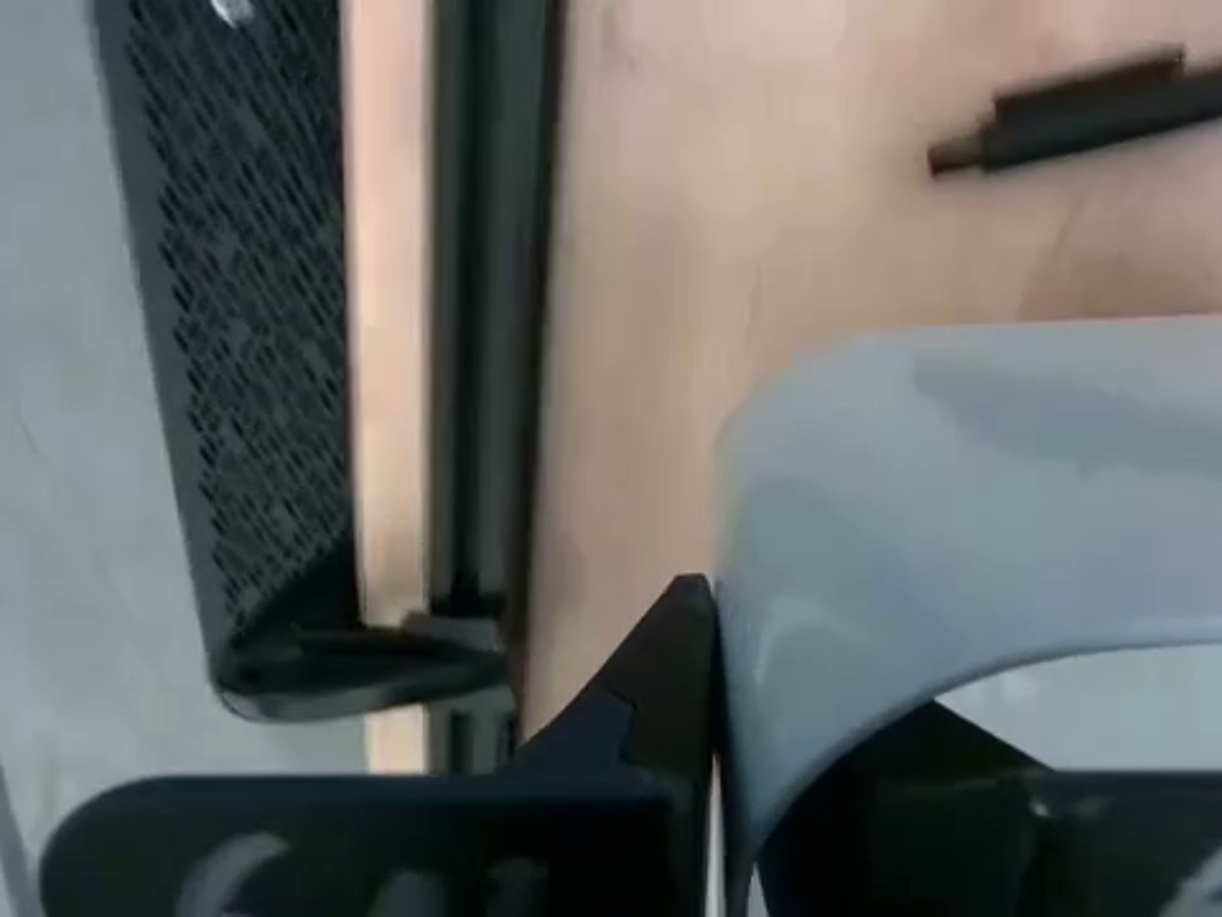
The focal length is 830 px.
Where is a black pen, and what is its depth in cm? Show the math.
Position in the image: (1134, 100)
Opposite edges: (1177, 51), (1194, 123)
Span in pixels = √((1194 − 1177)² + (123 − 51)²) = 74 px
True span ≈ 1.2 cm
Depth = focal length × true span ÷ span in pixels = 830 × 1.2 ÷ 74 = 13.5 cm
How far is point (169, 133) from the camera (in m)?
0.47
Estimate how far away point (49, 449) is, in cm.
133.6
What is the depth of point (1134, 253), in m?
0.15
